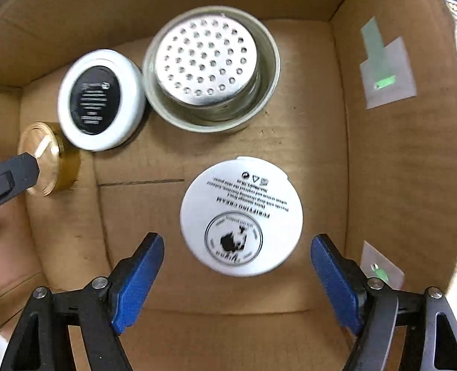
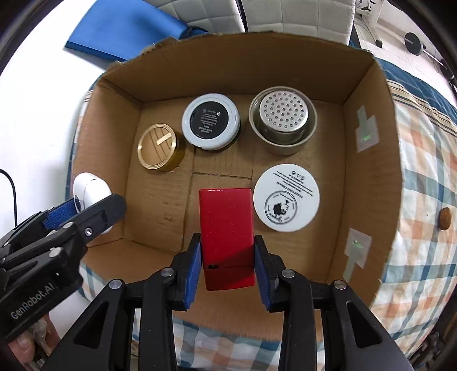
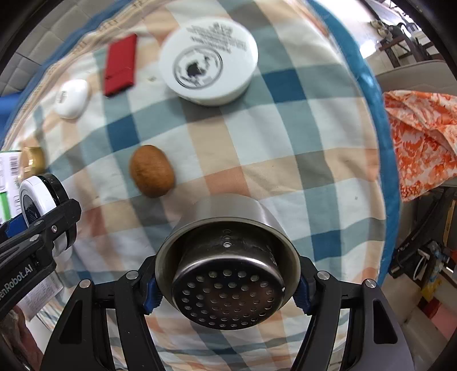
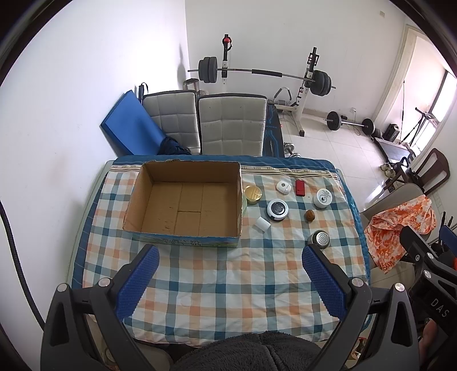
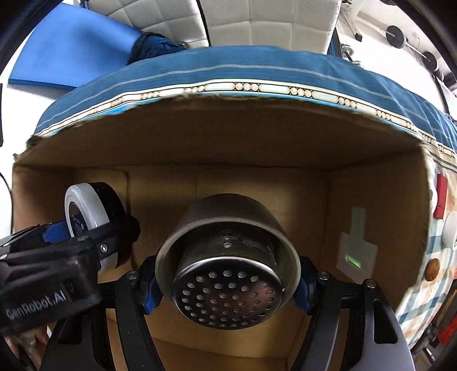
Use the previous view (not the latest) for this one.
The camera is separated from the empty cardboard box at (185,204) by 0.59 m.
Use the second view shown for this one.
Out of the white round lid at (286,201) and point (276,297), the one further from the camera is the white round lid at (286,201).
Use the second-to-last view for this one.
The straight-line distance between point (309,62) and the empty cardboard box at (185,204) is 2.02 m.
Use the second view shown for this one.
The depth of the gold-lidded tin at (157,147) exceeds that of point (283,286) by 0.14 m.
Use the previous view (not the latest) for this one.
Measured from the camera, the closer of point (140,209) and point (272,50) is point (140,209).
